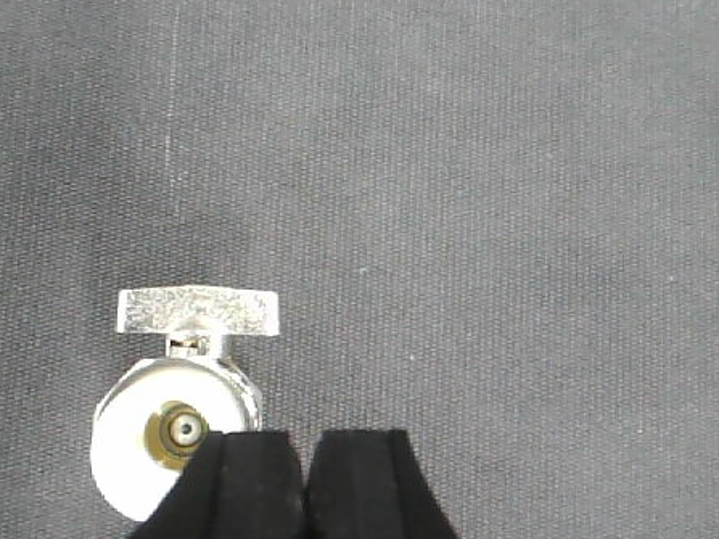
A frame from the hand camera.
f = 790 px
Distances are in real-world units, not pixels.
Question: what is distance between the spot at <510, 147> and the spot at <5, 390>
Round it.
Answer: 0.20 meters

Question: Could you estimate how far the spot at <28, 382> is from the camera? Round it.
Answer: 0.27 meters

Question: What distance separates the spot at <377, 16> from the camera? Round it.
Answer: 0.29 meters

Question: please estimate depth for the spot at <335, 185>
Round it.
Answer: 0.29 meters

